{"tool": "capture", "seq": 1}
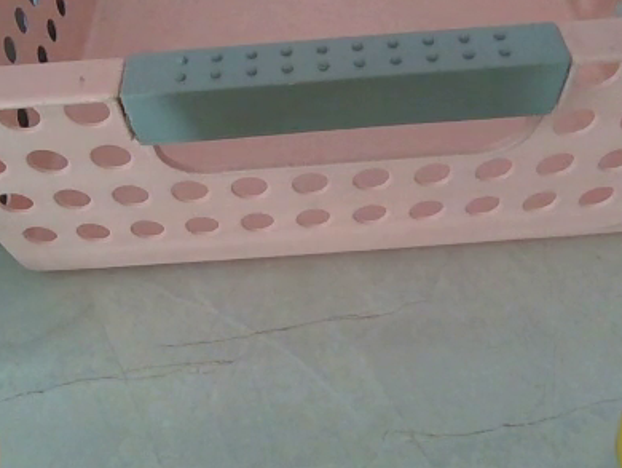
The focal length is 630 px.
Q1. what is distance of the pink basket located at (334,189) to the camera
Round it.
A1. Roughly 0.15 m from the viewpoint.

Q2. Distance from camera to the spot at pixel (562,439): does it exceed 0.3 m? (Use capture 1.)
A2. no

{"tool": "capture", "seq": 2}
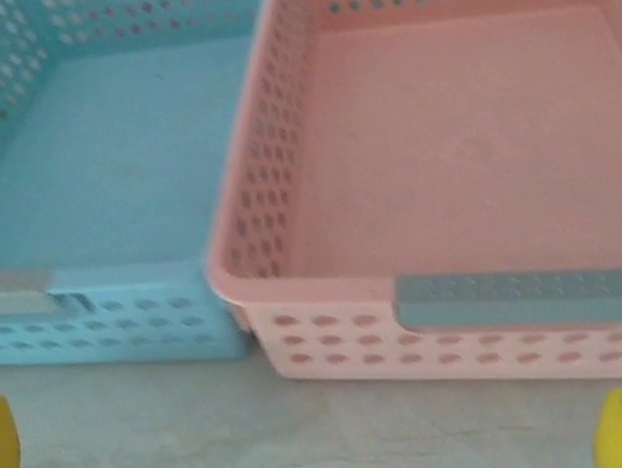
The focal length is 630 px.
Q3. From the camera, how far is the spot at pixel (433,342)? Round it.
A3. The camera is 0.24 m from the spot at pixel (433,342).

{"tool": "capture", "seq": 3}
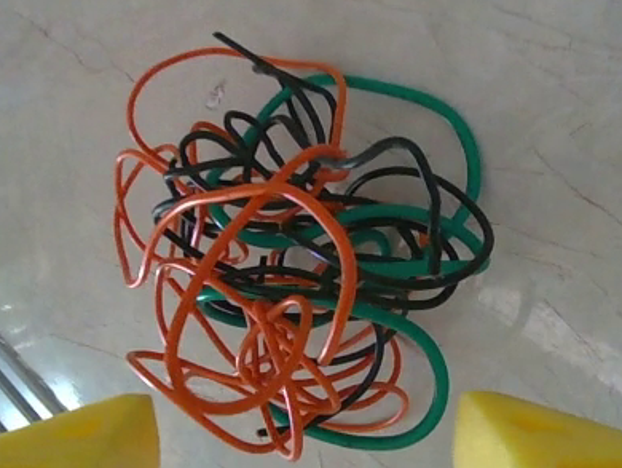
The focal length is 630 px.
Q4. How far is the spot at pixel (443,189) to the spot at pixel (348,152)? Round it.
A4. Roughly 0.03 m in a straight line.

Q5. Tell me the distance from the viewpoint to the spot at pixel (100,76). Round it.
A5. Maybe 0.21 m.

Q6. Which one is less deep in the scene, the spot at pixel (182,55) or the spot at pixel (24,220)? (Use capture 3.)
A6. The spot at pixel (182,55) is nearer the lens.

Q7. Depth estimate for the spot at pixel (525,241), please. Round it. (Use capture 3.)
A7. About 0.14 m.

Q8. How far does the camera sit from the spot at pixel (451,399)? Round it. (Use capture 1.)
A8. 0.16 m.

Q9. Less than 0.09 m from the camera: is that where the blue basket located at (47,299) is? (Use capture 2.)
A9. no

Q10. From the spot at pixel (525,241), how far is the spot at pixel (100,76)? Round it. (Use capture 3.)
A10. It's about 0.15 m.

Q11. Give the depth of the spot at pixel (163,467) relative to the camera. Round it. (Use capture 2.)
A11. Around 0.27 m.

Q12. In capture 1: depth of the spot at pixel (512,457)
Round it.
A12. The camera is 0.15 m from the spot at pixel (512,457).

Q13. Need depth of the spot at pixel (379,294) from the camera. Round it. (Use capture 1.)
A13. Its depth is about 0.18 m.

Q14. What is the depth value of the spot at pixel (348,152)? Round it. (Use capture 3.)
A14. 0.16 m from the camera.

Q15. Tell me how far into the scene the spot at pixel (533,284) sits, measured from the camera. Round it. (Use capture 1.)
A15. Roughly 0.18 m.

